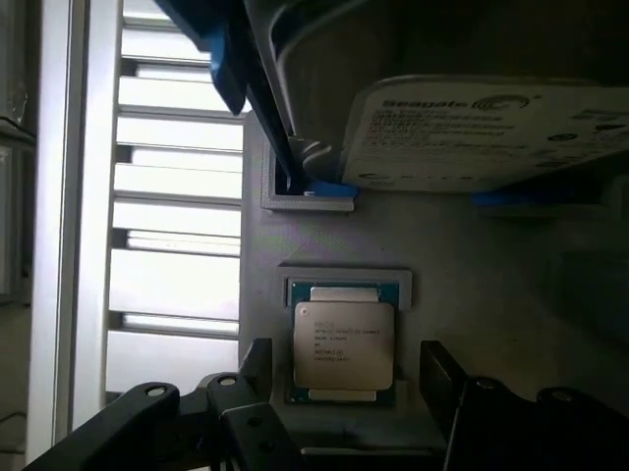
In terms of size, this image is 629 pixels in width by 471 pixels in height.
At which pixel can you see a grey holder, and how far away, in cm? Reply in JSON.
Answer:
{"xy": [341, 274], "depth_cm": 16.5}

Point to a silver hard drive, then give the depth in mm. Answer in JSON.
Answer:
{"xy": [490, 132], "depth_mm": 76}

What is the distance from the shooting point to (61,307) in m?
0.19

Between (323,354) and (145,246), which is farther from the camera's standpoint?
(145,246)

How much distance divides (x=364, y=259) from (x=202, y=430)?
0.10 meters

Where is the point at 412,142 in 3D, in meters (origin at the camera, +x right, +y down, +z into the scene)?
(0.022, -0.021, 0.085)

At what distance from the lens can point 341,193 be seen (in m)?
0.16

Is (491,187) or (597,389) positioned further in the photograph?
(597,389)

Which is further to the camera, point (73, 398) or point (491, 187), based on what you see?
point (73, 398)

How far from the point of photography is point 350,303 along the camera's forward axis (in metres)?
0.16

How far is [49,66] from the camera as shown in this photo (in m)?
0.18

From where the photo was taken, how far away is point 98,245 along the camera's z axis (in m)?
0.18

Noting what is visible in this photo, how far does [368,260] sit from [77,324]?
0.14 metres

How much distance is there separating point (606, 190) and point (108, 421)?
0.544ft

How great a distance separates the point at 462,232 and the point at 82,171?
0.18m

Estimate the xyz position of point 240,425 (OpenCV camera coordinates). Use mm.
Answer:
(-15, 38, 79)

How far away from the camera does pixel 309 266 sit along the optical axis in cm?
17.4

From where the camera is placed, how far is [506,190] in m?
0.16

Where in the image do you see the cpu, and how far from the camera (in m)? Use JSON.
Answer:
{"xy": [344, 343], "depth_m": 0.162}

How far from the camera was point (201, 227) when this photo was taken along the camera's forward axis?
18.3cm
